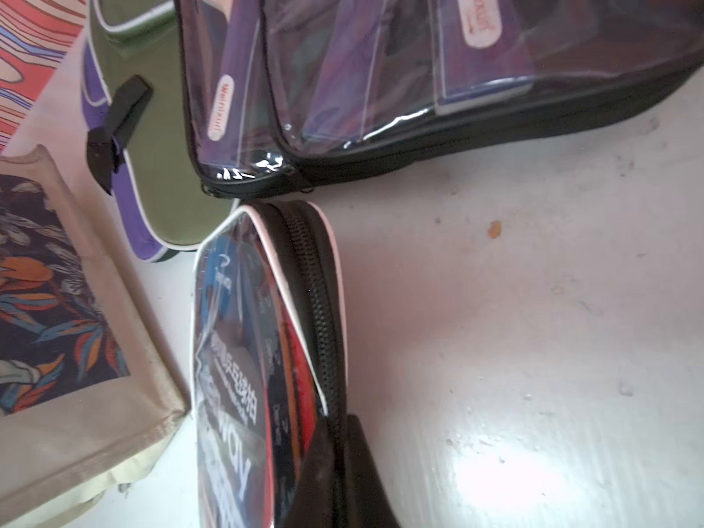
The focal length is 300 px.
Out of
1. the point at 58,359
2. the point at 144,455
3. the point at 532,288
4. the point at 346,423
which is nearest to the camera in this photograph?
the point at 346,423

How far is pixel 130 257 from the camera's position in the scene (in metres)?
0.299

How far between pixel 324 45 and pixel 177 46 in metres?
0.149

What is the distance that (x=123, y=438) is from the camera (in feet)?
0.691

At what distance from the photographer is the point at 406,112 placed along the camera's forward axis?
12.4 cm

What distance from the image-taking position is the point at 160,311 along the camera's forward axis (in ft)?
0.886

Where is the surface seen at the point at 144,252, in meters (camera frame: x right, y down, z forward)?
(-0.186, -0.010, 0.255)

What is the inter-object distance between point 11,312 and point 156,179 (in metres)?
0.134

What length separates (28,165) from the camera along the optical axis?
0.289m

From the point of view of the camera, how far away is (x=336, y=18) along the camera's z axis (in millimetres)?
140

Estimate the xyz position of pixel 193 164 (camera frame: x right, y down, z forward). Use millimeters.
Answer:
(-96, -56, 174)

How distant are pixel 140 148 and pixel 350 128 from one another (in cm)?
19.0

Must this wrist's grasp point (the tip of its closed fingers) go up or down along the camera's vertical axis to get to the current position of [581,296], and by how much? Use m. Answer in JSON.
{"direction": "up", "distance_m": 0.038}

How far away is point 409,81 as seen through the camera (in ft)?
0.407

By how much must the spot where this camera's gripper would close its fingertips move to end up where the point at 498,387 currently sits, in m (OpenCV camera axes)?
(0.074, 0.004, 0.049)

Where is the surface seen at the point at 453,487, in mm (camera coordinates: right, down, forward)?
(50, 105, 152)

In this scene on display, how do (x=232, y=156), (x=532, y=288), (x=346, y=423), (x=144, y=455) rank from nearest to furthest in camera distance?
(x=346, y=423) < (x=532, y=288) < (x=232, y=156) < (x=144, y=455)

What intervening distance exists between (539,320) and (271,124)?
6.25 inches

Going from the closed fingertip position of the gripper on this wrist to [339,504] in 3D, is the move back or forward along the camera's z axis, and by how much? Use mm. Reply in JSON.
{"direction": "back", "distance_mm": 33}

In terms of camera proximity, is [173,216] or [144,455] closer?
[173,216]

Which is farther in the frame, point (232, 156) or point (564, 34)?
point (232, 156)

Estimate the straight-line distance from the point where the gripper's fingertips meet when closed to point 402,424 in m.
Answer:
0.083

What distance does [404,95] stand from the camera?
12.5 cm

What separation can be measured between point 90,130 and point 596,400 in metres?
0.453

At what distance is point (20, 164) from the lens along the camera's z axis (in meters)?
0.284

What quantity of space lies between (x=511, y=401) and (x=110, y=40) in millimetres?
370

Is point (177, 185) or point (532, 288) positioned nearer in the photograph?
point (532, 288)
